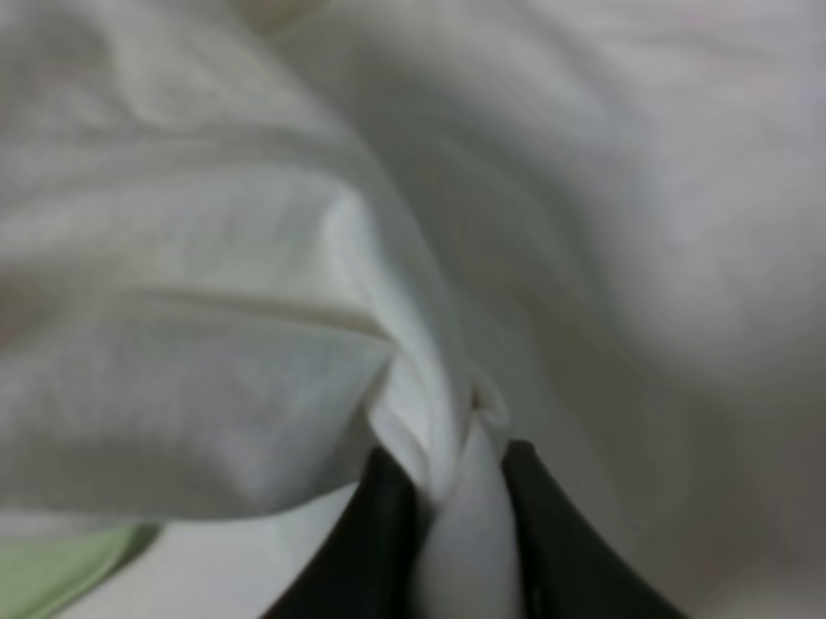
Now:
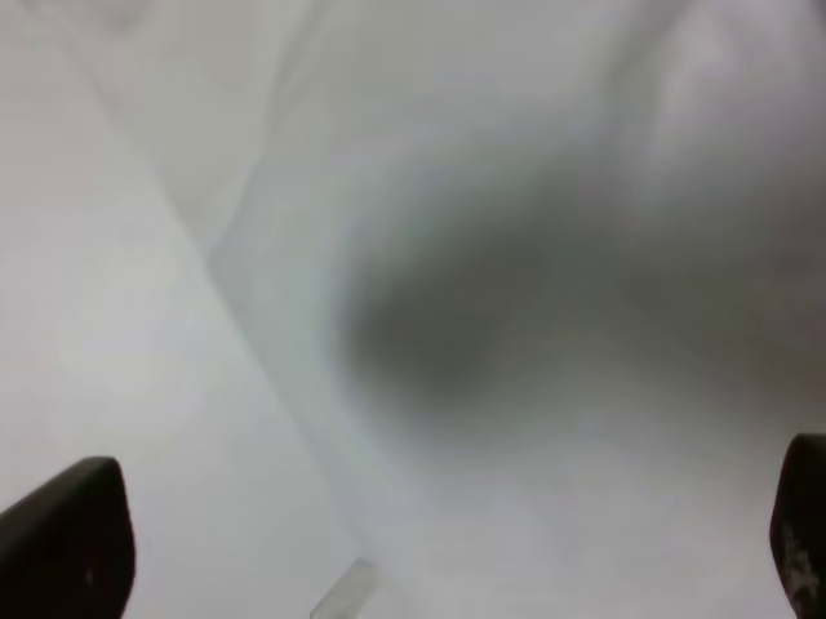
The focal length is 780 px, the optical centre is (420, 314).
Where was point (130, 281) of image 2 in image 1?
out of view
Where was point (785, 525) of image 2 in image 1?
on the gripper
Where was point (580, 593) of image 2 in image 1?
out of view
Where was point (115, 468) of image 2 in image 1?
on the gripper
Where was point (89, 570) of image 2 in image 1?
on the gripper
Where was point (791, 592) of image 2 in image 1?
on the gripper
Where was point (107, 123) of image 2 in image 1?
out of view
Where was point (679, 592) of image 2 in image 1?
out of view
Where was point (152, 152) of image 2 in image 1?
out of view
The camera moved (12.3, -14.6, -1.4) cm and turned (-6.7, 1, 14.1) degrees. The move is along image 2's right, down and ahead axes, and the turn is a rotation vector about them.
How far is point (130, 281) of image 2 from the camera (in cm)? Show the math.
Same point in image 1: out of view, so can't triangulate
Estimated depth ≈ 24.5 cm
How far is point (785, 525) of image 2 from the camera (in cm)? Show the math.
Same point in image 1: it moves with the camera, so can't triangulate
Estimated depth ≈ 12.1 cm
